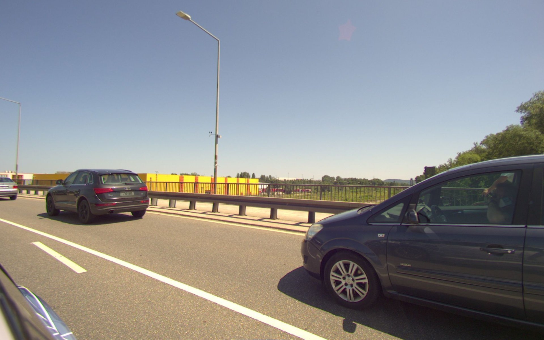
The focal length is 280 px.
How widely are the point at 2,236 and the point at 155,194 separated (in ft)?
11.8

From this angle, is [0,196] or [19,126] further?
[19,126]

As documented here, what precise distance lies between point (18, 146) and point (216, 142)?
2601cm

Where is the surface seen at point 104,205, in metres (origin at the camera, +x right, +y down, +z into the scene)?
(-4.55, 0.98, 7.89)

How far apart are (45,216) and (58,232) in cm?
421

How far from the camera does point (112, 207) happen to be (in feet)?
25.7

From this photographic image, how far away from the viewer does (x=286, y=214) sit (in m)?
10.1

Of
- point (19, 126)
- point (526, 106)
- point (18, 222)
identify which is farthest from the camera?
point (526, 106)

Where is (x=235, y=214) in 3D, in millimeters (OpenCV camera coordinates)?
(-1103, 1520, 9625)

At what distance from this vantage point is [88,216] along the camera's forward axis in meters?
8.81

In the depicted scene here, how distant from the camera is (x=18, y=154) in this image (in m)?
28.2

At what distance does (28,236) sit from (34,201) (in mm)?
12419

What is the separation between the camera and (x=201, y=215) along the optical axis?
9.75m

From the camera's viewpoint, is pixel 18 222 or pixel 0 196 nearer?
pixel 18 222

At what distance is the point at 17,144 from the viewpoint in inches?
1107

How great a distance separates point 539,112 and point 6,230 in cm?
9219

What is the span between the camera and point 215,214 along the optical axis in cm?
980

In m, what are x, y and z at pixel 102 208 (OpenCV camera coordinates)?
(-4.59, 1.07, 7.83)

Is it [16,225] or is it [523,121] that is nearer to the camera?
[16,225]

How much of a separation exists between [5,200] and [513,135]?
83619 mm

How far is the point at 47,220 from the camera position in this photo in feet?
30.6

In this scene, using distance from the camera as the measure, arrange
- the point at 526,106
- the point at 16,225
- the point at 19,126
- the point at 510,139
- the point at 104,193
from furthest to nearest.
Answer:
the point at 526,106
the point at 510,139
the point at 19,126
the point at 16,225
the point at 104,193

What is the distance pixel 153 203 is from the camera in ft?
28.0
